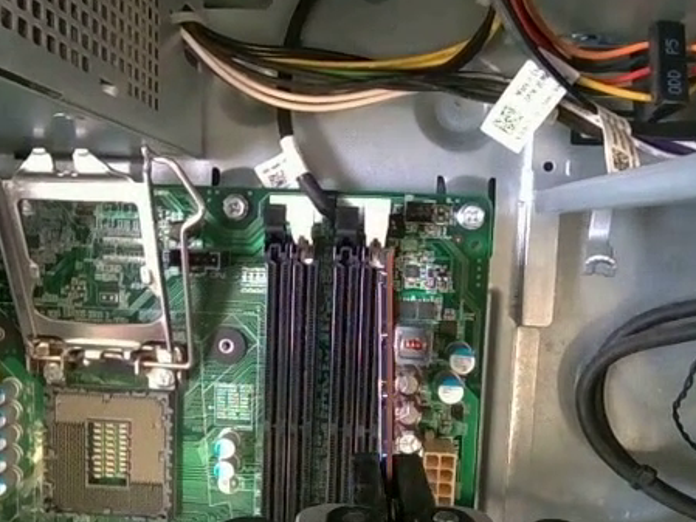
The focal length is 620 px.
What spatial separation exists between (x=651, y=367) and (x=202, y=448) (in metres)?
0.151

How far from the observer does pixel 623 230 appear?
7.81 inches

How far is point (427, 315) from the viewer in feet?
0.618

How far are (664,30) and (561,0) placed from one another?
0.106 feet

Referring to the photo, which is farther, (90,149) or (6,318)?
(6,318)

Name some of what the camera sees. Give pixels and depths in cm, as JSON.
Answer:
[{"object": "open processor socket", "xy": [104, 448], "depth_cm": 19.5}, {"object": "green motherboard", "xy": [82, 295], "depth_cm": 19.3}]

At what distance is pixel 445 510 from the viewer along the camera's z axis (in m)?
0.119

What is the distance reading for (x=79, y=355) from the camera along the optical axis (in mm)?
189

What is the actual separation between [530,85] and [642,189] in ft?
0.179

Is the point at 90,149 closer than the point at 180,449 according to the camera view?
Yes

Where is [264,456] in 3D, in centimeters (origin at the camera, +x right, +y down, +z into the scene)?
(-2.6, 6.1, 18.9)

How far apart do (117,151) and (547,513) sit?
0.591 ft

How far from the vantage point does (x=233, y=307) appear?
0.192 m

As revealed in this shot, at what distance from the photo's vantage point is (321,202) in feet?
0.602

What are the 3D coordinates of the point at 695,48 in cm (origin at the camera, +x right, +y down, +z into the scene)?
(9.3, -5.7, 16.5)

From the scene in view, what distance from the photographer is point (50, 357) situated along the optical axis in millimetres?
191

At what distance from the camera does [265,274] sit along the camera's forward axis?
0.626 feet
